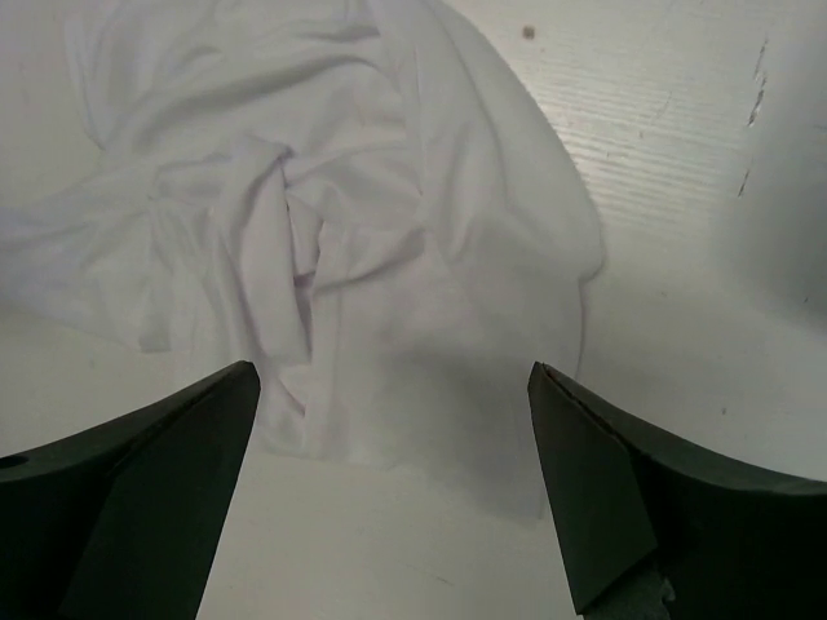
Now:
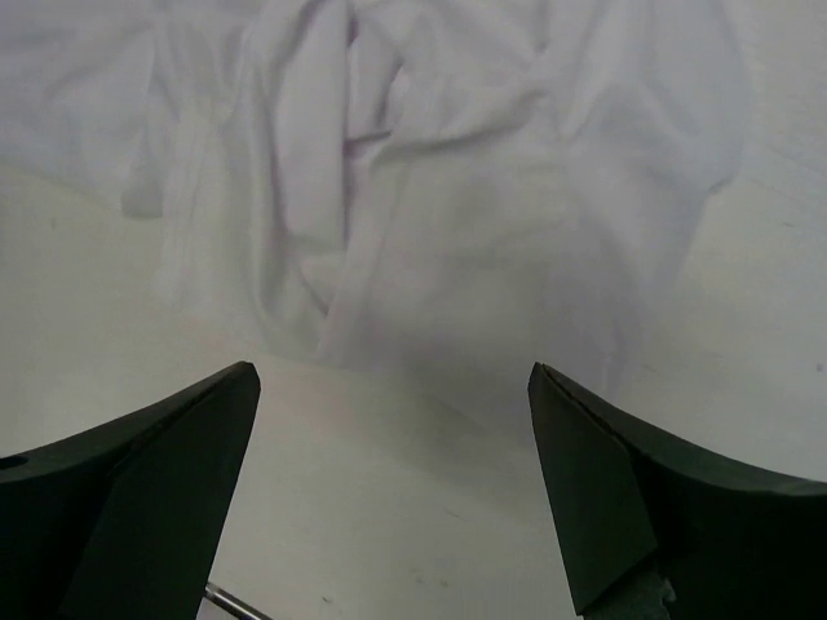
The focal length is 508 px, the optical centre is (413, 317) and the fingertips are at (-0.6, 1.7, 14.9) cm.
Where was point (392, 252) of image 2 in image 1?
[345, 359]
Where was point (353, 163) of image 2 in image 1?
[306, 292]
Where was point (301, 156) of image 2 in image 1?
[263, 294]
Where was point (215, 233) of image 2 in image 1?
[210, 359]
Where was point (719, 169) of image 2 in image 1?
[580, 264]
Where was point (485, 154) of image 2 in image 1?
[396, 277]
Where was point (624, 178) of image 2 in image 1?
[507, 282]
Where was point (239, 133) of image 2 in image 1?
[213, 283]
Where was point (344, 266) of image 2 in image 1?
[311, 374]
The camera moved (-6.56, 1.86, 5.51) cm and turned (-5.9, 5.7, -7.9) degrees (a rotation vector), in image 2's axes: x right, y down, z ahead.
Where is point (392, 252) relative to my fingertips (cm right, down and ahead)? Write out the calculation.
Same point in image 1: (345, 359)
Lens distortion: small
Corrected for the turn = (345, 359) rotated by (5.9, -5.7, 7.9) degrees = (291, 294)
Shift in x = 291 - 392 = -101 px
Pixels from centre = 291 - 413 = -122 px
Depth = (focal length × move right - pixels from centre × move ahead) / shift = (508 × (-6.56) - (-122) × 5.51) / (-101) = (-3332.48 - (-672.22)) / (-101) = -2660.26 / (-101) = 26.3 cm
Right of the camera = (x - centre x) × depth / focal length = (392 - 413) × 26.3 / 508 = -1.1 cm
Down from the camera = (y - centre y) × depth / focal length = (252 - 317) × 26.3 / 508 = -3.4 cm
From the fingertips = (right, down, depth) - fingertips = (-1.1, -3.4, 26.3) - (-0.6, 1.7, 14.9) = (-0.5, -5.1, 11.4) cm
Would the fingertips close on that exact spot? no
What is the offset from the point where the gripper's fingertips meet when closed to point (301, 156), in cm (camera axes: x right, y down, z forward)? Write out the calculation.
Same point in image 1: (263, 294)
Lens distortion: small
Corrected for the turn = (263, 294) rotated by (5.9, -5.7, 7.9) degrees = (213, 214)
Shift in x = 213 - 301 = -88 px
Pixels from centre = 213 - 413 = -200 px
Depth = (focal length × move right - pixels from centre × move ahead) / shift = (508 × (-6.56) - (-200) × 5.51) / (-88) = (-3332.48 - (-1102)) / (-88) = -2230.48 / (-88) = 25.3 cm
Right of the camera = (x - centre x) × depth / focal length = (301 - 413) × 25.3 / 508 = -5.6 cm
Down from the camera = (y - centre y) × depth / focal length = (156 - 317) × 25.3 / 508 = -8.0 cm
From the fingertips = (right, down, depth) - fingertips = (-5.6, -8.0, 25.3) - (-0.6, 1.7, 14.9) = (-5.0, -9.7, 10.4) cm
Would the fingertips close on that exact spot? no
